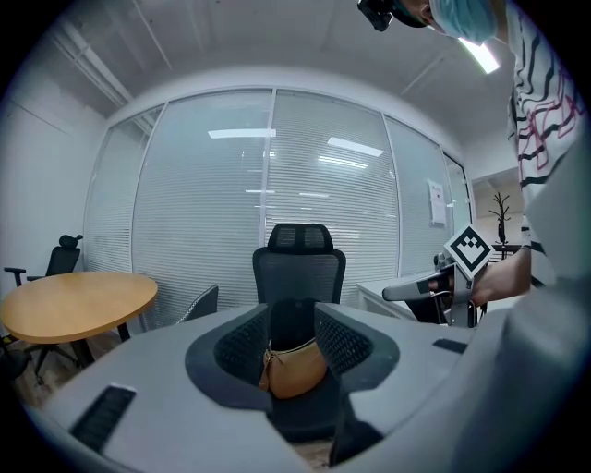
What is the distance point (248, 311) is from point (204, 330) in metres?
0.035

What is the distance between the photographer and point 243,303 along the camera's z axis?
0.842 meters

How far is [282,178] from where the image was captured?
0.899 m

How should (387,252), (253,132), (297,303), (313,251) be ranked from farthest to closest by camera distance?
(387,252)
(253,132)
(313,251)
(297,303)

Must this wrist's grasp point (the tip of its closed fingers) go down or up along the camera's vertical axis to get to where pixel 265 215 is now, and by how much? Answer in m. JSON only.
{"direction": "up", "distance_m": 0.185}

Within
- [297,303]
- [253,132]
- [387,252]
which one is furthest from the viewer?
[387,252]

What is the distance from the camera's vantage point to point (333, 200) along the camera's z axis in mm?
947

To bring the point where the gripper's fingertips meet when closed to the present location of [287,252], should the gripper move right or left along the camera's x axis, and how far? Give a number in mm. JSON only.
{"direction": "left", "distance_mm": 51}

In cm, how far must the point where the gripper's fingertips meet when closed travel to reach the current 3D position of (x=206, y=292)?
60.3

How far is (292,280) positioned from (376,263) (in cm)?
68.5

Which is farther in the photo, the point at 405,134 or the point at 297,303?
the point at 405,134

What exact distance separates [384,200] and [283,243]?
90.2 cm

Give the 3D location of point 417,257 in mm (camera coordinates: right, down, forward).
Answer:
(1132, 195, 1041)

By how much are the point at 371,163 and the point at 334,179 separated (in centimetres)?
40.8

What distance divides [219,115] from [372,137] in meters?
1.344

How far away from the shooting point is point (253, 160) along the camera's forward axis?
87.6 centimetres

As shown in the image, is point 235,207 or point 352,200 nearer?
point 235,207

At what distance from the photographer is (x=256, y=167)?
87.7cm

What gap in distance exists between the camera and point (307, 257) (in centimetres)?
78.3

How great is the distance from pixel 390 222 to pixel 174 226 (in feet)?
5.308

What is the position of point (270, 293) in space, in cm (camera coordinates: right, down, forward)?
(-13.5, 30.7, 71.2)

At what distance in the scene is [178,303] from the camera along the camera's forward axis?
764 millimetres

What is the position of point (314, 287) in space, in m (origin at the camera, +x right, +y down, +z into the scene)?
(0.104, 0.283, 0.734)

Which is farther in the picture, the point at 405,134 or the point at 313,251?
the point at 405,134

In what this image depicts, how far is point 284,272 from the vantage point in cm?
75.2

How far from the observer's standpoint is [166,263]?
0.763 meters

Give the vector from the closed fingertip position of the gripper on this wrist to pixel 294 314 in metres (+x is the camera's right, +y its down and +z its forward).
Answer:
(-0.014, 0.364, 0.575)
